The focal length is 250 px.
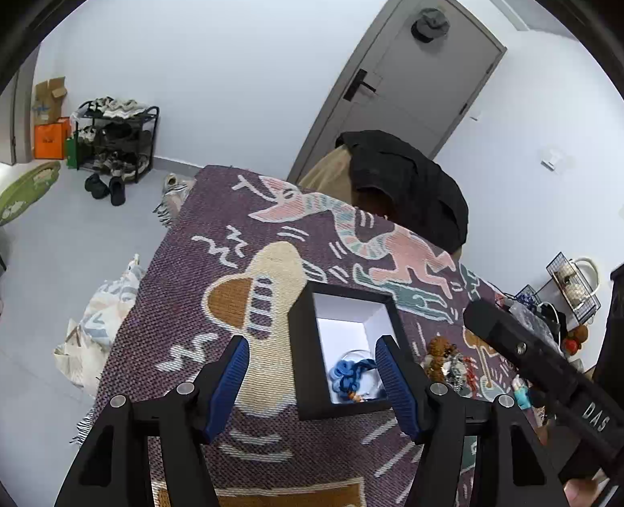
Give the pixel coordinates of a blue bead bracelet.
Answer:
(347, 375)

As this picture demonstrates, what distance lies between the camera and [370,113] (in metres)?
1.39

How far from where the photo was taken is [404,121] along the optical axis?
142.1cm

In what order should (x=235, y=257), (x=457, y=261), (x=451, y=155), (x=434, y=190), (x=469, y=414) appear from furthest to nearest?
(x=451, y=155)
(x=434, y=190)
(x=457, y=261)
(x=235, y=257)
(x=469, y=414)

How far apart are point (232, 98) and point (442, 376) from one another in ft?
5.38

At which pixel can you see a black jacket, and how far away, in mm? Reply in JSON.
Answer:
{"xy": [405, 188], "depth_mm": 620}

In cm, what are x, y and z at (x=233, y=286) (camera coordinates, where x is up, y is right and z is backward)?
(-3.4, -8.3, -25.2)

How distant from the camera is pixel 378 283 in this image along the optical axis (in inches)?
14.55

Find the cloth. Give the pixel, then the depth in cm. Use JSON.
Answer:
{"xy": [212, 256], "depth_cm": 26.5}

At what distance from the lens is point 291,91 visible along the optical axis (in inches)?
50.17

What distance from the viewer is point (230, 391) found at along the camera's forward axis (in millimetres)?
81

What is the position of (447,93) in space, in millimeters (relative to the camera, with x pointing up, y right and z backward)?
(1115, 918, -1246)

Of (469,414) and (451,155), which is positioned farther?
(451,155)

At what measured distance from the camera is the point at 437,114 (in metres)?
1.36

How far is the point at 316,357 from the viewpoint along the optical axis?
179mm

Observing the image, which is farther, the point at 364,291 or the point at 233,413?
the point at 364,291

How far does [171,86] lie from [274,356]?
5.577ft

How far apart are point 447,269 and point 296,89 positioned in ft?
4.43

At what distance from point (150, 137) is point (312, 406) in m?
1.77

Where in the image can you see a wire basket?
(574, 284)

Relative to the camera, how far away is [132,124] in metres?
1.08
